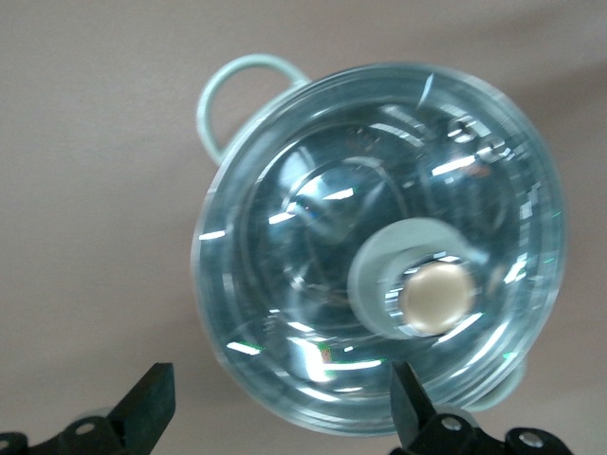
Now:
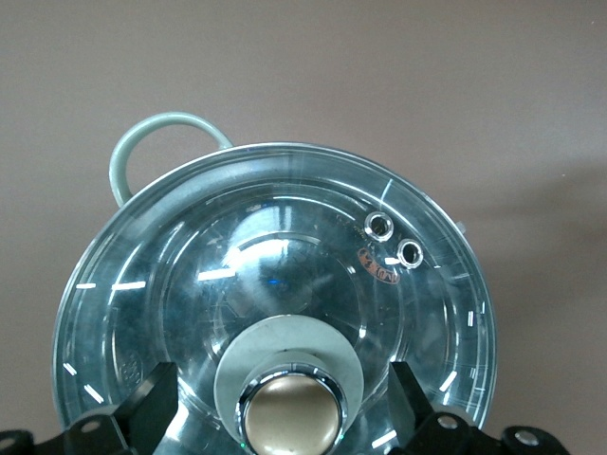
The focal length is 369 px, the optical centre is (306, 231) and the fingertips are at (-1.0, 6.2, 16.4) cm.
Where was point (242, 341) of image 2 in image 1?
[370, 251]
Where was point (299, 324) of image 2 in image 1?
[413, 224]
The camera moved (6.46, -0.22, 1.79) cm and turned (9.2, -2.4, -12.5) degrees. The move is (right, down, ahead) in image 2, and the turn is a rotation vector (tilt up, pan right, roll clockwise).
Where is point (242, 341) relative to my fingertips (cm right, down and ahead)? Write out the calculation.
Same point in image 1: (370, 251)
Lens distortion: small
Corrected for the turn = (370, 251) rotated by (-9.2, 2.4, 12.5) degrees = (375, 327)
Shift in x = 375 - 242 = 133 px
Pixels from centre = 375 - 306 = 69 px
Depth = (focal length * move right - pixels from centre * move ahead) / shift = (369 * 6.46 - 69 * 1.79) / 133 = (2383.74 - 123.51) / 133 = 2260.23 / 133 = 17.0 cm
Right of the camera = (x - centre x) * depth / focal length = (242 - 306) * 17.0 / 369 = -2.9 cm
Down from the camera = (y - centre y) * depth / focal length = (341 - 231) * 17.0 / 369 = 5.1 cm
From the fingertips = (right, down, depth) - fingertips = (-2.9, 5.1, 17.0) - (-1.0, 6.2, 16.4) = (-1.9, -1.1, 0.6) cm
Between the fingers? maybe
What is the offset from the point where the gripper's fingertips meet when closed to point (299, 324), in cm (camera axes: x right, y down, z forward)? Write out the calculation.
Same point in image 1: (413, 224)
Lens distortion: small
Corrected for the turn = (413, 224) rotated by (-9.2, 2.4, 12.5) degrees = (424, 309)
Shift in x = 424 - 299 = 125 px
Pixels from centre = 424 - 306 = 118 px
Depth = (focal length * move right - pixels from centre * move ahead) / shift = (369 * 6.46 - 118 * 1.79) / 125 = (2383.74 - 211.22) / 125 = 2172.52 / 125 = 17.4 cm
Right of the camera = (x - centre x) * depth / focal length = (299 - 306) * 17.4 / 369 = -0.3 cm
Down from the camera = (y - centre y) * depth / focal length = (324 - 231) * 17.4 / 369 = 4.4 cm
From the fingertips = (right, down, depth) - fingertips = (-0.3, 4.4, 17.4) - (-1.0, 6.2, 16.4) = (0.7, -1.8, 1.0) cm
Between the fingers? maybe
